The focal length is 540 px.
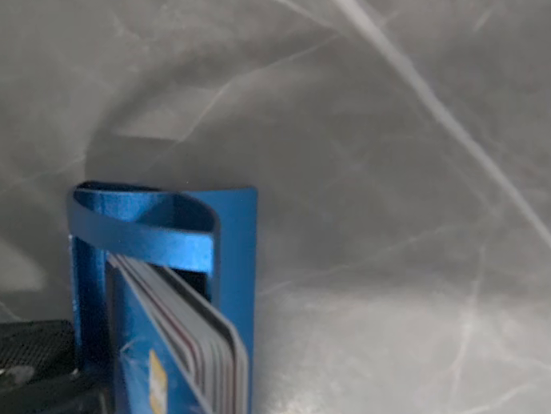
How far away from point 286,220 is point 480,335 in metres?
0.05

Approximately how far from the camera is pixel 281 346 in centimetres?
13.8

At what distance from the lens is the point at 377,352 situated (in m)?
0.14

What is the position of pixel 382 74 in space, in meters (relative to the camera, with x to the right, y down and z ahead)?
(0.023, -0.027, 0.125)

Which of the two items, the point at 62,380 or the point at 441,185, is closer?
the point at 62,380

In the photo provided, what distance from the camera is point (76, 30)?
5.00 inches

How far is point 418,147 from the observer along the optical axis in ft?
0.42

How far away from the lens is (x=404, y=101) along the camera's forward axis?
12.6 centimetres

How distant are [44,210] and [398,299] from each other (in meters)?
0.09

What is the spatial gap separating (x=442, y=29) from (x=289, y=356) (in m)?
0.08

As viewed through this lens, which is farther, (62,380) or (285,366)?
(285,366)

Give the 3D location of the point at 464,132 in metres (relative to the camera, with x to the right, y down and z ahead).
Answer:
(0.041, -0.015, 0.126)

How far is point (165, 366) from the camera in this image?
3.72 inches

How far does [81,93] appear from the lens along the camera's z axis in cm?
13.0

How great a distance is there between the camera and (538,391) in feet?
0.45

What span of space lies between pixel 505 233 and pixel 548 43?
38 millimetres

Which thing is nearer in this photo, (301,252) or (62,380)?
(62,380)

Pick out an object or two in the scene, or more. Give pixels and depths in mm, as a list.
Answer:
- credit cards (217, 363): 83 mm
